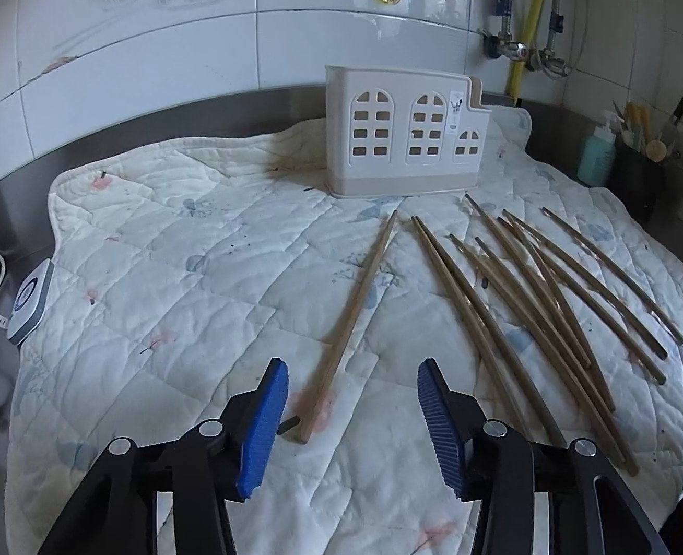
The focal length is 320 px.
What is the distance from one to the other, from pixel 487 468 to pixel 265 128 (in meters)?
0.406

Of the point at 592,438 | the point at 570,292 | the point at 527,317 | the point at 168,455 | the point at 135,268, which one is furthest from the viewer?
the point at 135,268

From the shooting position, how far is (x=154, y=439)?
0.137 m

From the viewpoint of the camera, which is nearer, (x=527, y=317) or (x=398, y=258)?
(x=527, y=317)

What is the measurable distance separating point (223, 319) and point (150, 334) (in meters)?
0.056

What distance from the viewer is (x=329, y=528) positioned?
0.363 feet

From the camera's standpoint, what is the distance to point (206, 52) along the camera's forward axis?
11.66 inches

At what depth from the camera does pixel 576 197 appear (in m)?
0.381

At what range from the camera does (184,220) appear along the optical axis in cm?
31.0

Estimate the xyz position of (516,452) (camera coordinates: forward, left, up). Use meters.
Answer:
(0.061, -0.042, -0.042)

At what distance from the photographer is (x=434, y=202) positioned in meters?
0.340

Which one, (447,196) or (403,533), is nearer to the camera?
(403,533)

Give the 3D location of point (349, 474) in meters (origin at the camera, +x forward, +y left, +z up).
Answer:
(0.132, -0.003, -0.093)

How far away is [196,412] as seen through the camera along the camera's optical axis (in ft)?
0.503

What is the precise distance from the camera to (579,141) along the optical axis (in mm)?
516

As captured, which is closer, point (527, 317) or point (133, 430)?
point (133, 430)

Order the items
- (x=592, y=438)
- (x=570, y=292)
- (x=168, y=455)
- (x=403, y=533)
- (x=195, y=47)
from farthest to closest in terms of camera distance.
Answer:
(x=195, y=47) > (x=570, y=292) > (x=592, y=438) > (x=403, y=533) > (x=168, y=455)

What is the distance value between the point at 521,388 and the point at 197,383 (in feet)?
0.635

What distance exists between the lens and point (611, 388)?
0.503 feet

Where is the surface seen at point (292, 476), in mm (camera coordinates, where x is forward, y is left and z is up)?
(130, 24, -94)

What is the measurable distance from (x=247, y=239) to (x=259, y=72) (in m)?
0.235

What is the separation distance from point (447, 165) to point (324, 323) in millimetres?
251

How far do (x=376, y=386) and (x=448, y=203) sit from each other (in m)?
0.244
